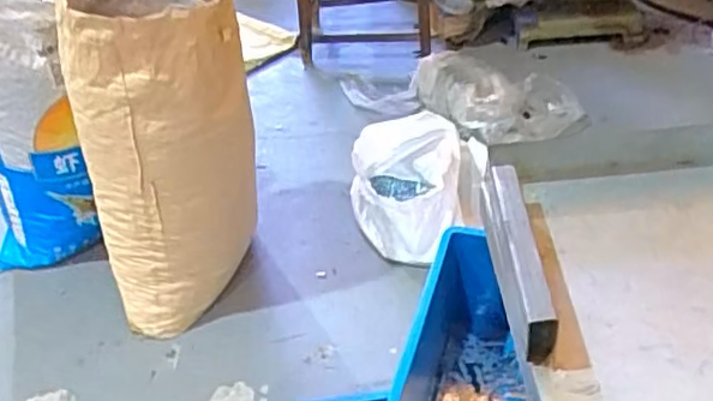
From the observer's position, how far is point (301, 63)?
8.752 feet

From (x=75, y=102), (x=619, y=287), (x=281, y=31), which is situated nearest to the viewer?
(x=619, y=287)

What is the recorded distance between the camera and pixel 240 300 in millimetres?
1815

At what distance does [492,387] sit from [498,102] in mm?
1210

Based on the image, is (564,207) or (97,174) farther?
(97,174)

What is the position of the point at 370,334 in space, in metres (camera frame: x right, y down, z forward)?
(0.031, 0.287, 1.609)

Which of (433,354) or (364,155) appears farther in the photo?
(364,155)

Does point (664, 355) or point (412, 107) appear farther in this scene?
point (412, 107)

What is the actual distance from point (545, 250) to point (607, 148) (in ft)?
0.45

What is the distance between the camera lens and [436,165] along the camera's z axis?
1.91 meters

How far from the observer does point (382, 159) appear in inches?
77.33

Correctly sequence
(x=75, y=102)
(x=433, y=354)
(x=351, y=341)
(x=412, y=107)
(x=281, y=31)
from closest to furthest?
(x=433, y=354) → (x=75, y=102) → (x=351, y=341) → (x=412, y=107) → (x=281, y=31)

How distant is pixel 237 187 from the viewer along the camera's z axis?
151.6cm

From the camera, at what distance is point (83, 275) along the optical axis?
182.4cm

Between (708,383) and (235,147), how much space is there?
1.14 meters

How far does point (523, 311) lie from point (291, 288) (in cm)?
133.4

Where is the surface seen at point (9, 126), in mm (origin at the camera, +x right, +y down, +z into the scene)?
(-713, -153, 1583)

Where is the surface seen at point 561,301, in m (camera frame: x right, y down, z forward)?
(0.149, 0.074, 0.535)

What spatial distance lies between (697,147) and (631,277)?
0.625 feet

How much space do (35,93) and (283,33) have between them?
1294 mm

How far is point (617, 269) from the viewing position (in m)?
0.55

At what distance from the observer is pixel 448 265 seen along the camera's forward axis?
1.28 metres

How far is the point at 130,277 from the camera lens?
63.75 inches
